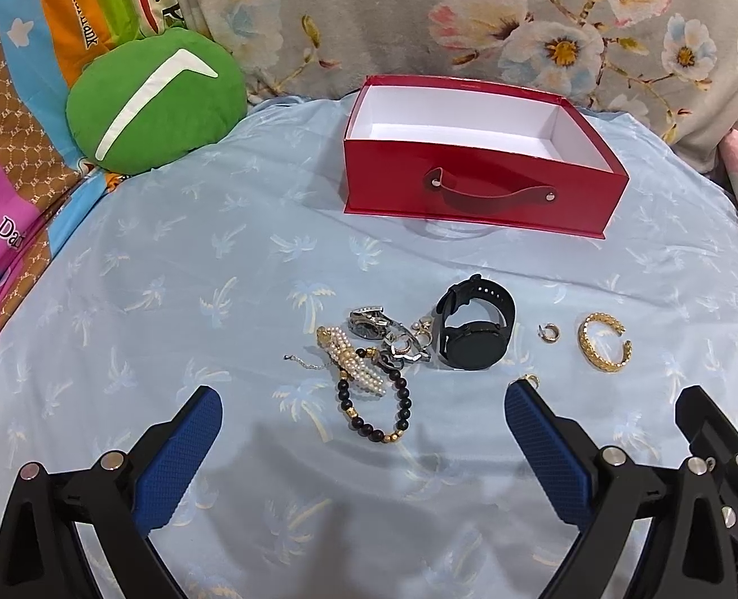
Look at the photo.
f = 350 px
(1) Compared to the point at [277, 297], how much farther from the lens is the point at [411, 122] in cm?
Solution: ~21.3 cm
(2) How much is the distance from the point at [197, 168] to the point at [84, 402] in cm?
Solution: ~40.1 cm
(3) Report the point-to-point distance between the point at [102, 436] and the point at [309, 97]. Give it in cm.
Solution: ~68.3 cm
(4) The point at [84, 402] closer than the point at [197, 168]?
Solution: Yes
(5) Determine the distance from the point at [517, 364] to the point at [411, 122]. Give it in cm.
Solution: ~43.6 cm
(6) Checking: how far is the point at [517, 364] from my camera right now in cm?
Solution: ~25.8 cm
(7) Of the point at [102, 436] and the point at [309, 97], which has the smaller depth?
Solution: The point at [102, 436]
